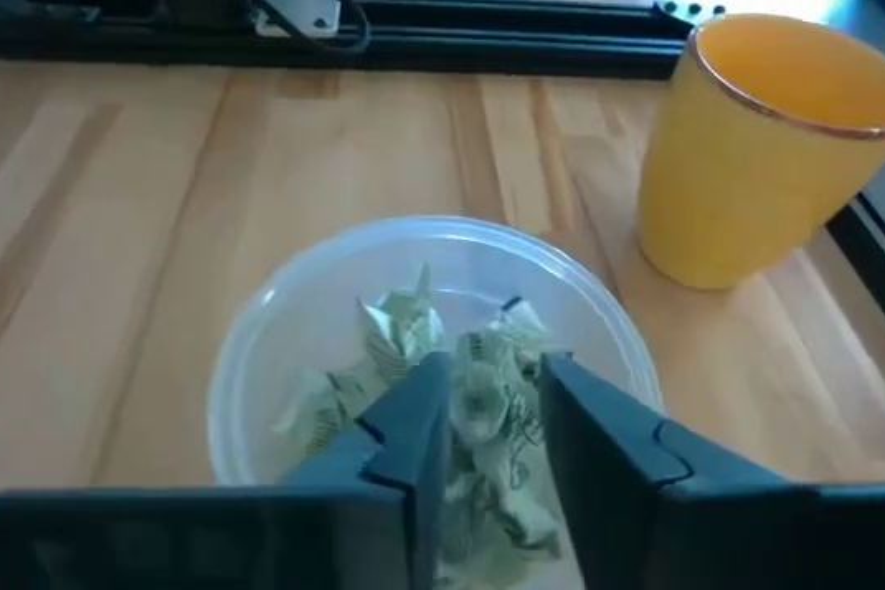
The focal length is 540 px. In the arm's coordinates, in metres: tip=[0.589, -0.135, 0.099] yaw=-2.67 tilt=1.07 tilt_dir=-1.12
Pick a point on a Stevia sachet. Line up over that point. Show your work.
Stevia sachet: at (476, 400)
Where the gripper would land: (496, 432)
Error right in the image: about -0.004 m
Error up in the image: about 0.009 m
Image right, in the arm's axes = (cos(yaw), sin(yaw)) = (cos(-2.67), sin(-2.67)) = (-0.891, -0.454)
Image up, in the arm's axes = (-sin(yaw), cos(yaw)) = (0.454, -0.891)
Move = error right * image right + error up * image up = -0.004 * (-0.891, -0.454) + 0.009 * (0.454, -0.891) = (0.008, -0.006) m
New position = tip + move = (0.589, -0.135) + (0.008, -0.006) = (0.597, -0.141) m
Length of the move = sqrt(0.008^2 + (-0.006)^2) = 0.010 m
Lined up before moving (within 0.02 m)? 0.010 < 0.02, so yes
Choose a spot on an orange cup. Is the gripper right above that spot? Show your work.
Orange cup: at (765, 152)
Where the gripper would land: (496, 432)
Error right in the image: about 0.100 m
Error up in the image: about 0.105 m
Image right, in the arm's axes = (cos(yaw), sin(yaw)) = (cos(-2.67), sin(-2.67)) = (-0.891, -0.454)
Image up, in the arm's axes = (-sin(yaw), cos(yaw)) = (0.454, -0.891)
Move = error right * image right + error up * image up = 0.100 * (-0.891, -0.454) + 0.105 * (0.454, -0.891) = (-0.041, -0.139) m
New position = tip + move = (0.589, -0.135) + (-0.041, -0.139) = (0.548, -0.274) m
Length of the move = sqrt((-0.041)^2 + (-0.139)^2) = 0.145 m
Lined up (within 0.02 m)? 0.145 >= 0.02, so no
